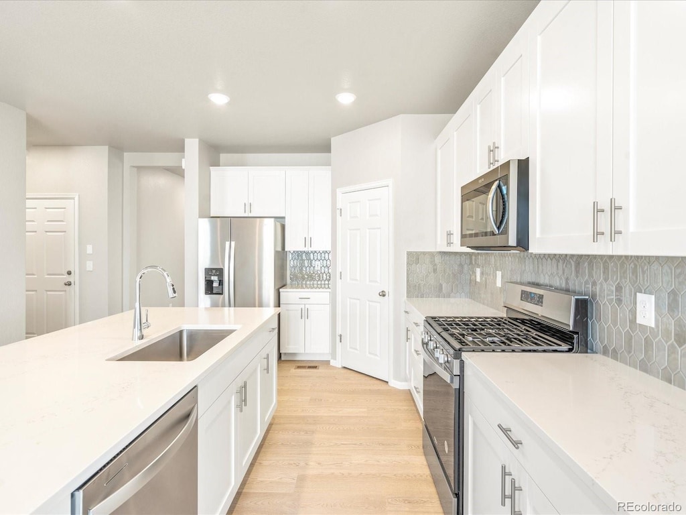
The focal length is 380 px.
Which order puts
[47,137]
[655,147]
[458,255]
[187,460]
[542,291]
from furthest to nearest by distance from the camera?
[47,137]
[458,255]
[542,291]
[187,460]
[655,147]

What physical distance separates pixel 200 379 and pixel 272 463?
1305 mm

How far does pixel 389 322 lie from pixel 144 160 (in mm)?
4085

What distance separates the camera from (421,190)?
371 centimetres

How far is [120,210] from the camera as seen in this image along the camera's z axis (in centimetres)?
528

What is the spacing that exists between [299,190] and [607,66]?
12.7 feet

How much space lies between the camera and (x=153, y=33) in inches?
92.6

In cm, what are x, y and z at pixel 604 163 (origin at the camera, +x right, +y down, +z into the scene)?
(78, -28, 115)

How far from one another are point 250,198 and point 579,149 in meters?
4.06

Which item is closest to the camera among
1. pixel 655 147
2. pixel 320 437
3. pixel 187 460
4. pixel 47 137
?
pixel 655 147

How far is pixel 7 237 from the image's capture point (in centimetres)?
357

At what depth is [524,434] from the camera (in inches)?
42.5

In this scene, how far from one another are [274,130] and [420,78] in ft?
6.13

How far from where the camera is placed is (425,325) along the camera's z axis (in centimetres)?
236

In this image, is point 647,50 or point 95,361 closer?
point 647,50

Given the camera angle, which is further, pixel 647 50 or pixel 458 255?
pixel 458 255

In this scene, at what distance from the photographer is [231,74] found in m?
2.89

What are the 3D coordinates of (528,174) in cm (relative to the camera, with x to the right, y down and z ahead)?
(80, -36, 164)

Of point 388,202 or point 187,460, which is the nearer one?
point 187,460

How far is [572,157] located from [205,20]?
6.85ft

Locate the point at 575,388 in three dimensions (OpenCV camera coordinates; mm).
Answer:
(750, 423, 1239)

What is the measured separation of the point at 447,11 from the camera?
83.7 inches

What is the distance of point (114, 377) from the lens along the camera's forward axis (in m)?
1.31
